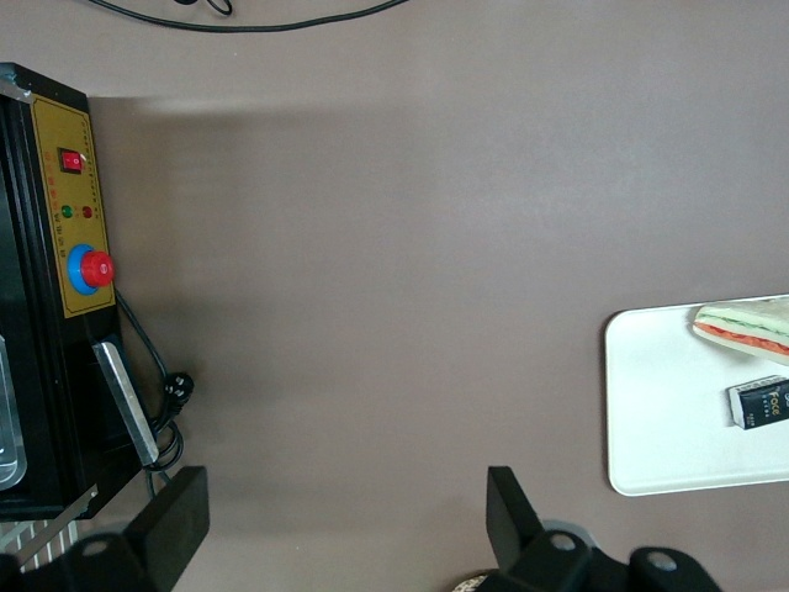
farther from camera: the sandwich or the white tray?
the white tray
